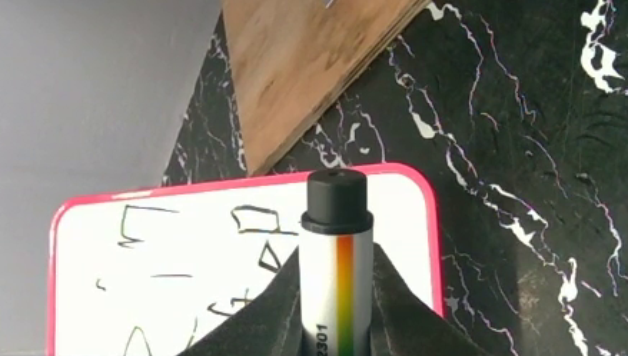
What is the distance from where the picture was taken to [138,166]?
0.826 meters

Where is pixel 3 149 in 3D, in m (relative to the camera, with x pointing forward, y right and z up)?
(0.739, -0.361, 0.033)

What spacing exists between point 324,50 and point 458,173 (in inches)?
6.51

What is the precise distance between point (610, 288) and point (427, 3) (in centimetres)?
20.8

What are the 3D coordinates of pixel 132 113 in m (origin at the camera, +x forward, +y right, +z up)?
(0.765, -0.219, 0.078)

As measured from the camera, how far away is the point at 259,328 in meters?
0.094

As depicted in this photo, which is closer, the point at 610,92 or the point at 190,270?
the point at 610,92

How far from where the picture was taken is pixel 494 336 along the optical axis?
32.6 cm

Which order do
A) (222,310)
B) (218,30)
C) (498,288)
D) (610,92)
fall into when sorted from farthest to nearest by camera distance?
(218,30) → (222,310) → (498,288) → (610,92)

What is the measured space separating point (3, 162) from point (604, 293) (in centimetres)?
69.6

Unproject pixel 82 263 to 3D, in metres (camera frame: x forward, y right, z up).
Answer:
(0.430, -0.157, -0.058)

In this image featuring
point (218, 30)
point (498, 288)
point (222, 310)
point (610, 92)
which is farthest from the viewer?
point (218, 30)

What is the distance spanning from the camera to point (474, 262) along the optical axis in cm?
34.1

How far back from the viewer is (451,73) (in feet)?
1.199

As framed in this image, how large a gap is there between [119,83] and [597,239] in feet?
1.940

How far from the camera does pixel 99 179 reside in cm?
82.0

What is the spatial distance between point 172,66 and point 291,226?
434 millimetres

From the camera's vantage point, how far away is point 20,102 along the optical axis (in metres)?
0.705

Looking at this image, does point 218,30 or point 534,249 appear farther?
point 218,30

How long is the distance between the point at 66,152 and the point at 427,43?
0.540 m

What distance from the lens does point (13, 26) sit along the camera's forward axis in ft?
2.110

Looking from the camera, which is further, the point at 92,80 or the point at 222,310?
the point at 92,80

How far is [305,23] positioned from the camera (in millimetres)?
496
